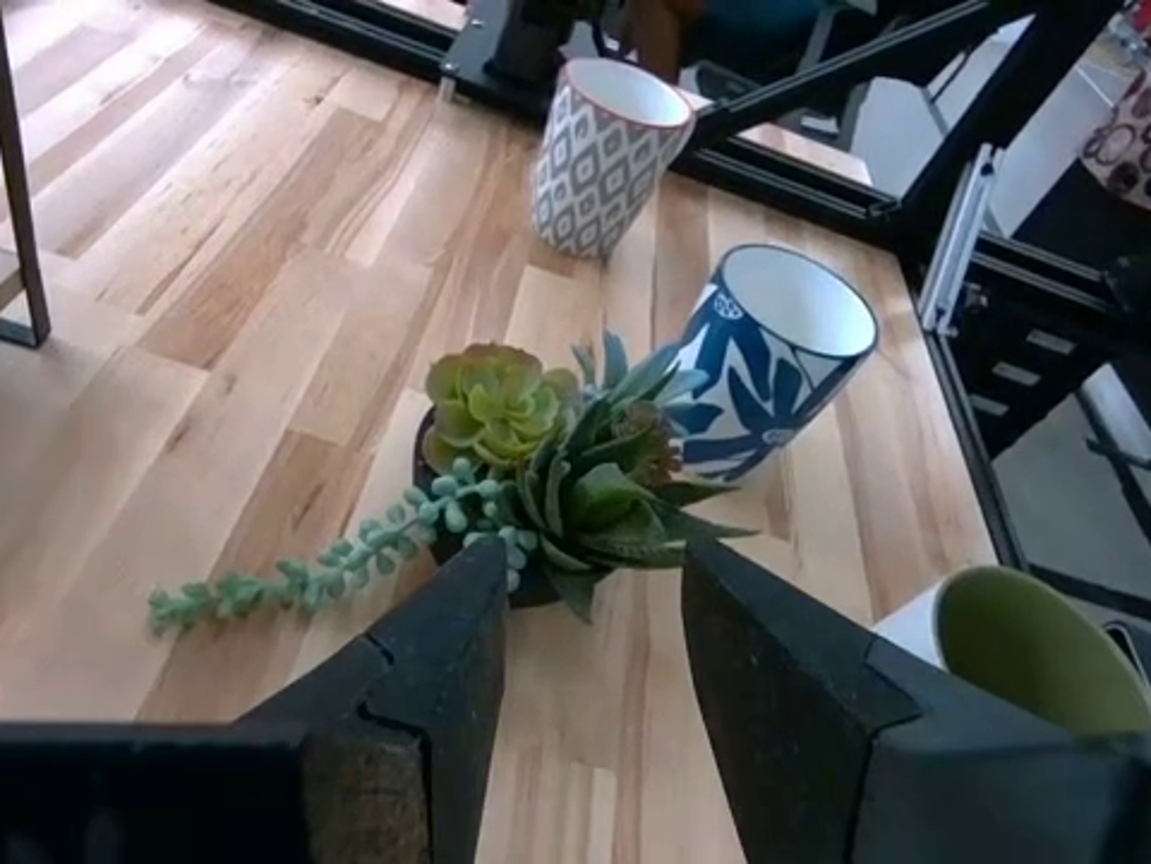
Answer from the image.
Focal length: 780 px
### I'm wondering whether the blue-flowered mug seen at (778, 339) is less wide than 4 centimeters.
Nope.

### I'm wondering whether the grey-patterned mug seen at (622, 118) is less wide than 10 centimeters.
Yep.

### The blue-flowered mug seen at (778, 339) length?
Around 11.0 centimeters.

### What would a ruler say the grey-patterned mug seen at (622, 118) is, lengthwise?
Around 12.1 centimeters.

